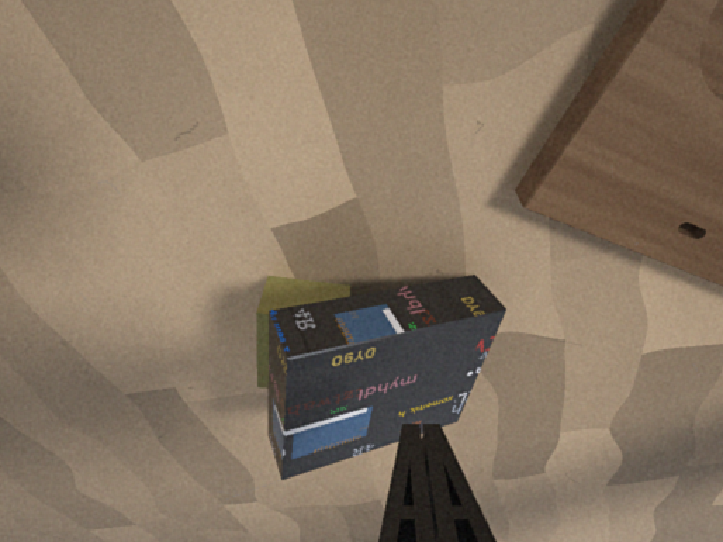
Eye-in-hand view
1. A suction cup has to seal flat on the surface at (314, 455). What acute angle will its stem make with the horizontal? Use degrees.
roughly 65°
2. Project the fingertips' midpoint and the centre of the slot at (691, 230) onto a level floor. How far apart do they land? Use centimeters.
roughly 9.5 cm
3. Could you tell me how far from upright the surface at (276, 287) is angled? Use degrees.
roughly 0°
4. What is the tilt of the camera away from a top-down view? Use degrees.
roughly 37°
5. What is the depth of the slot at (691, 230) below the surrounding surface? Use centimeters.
roughly 0.6 cm
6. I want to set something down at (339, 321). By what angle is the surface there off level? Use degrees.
roughly 90°
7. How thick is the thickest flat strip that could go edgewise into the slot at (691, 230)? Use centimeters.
roughly 0.4 cm
